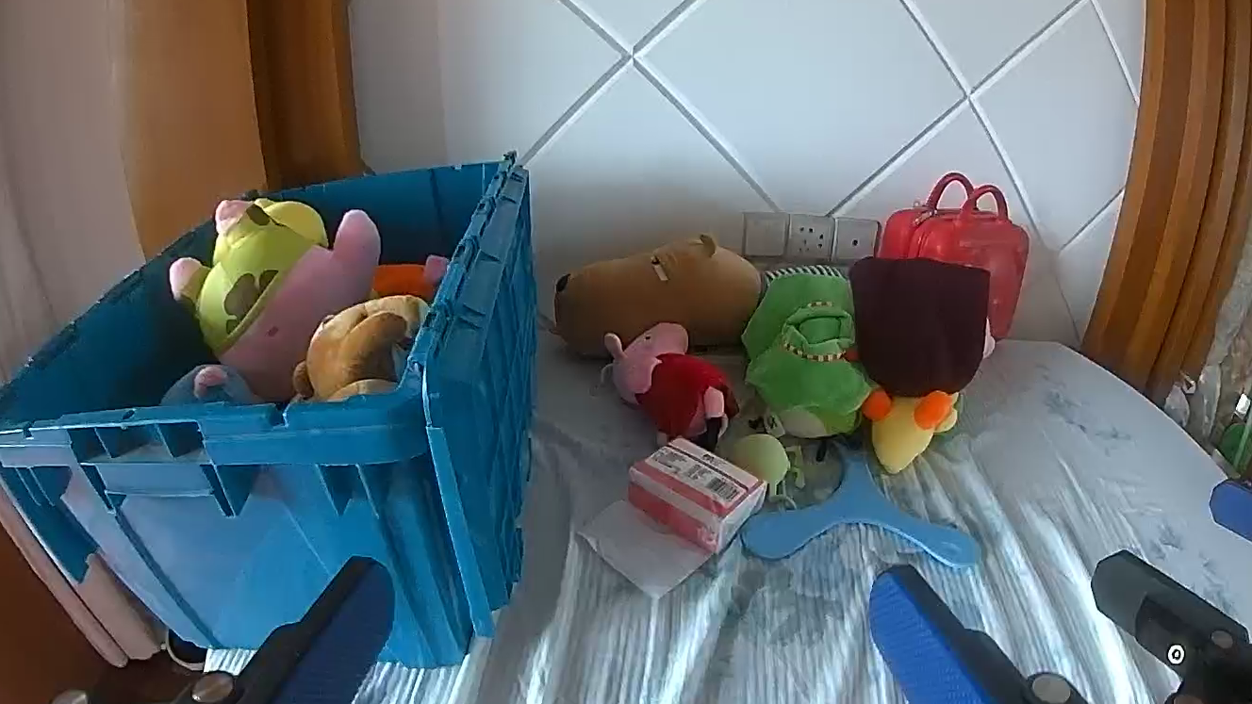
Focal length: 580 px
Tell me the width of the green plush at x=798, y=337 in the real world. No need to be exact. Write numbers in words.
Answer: One hundred thirty-three millimetres
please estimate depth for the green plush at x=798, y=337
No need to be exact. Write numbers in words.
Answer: Six hundred sixty-seven millimetres
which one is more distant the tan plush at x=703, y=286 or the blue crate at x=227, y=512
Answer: The tan plush
